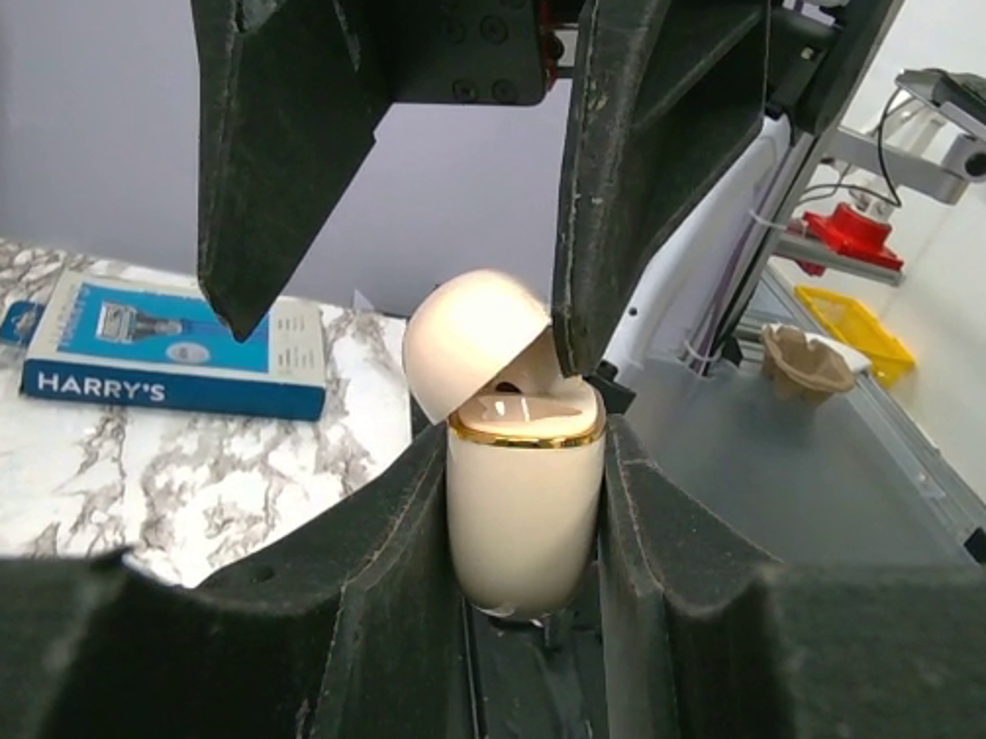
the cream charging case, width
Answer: 2.6 centimeters
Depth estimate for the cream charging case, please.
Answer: 11.4 centimeters
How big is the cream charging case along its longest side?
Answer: 5.5 centimeters
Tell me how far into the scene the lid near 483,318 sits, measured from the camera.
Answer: 11.9 centimeters
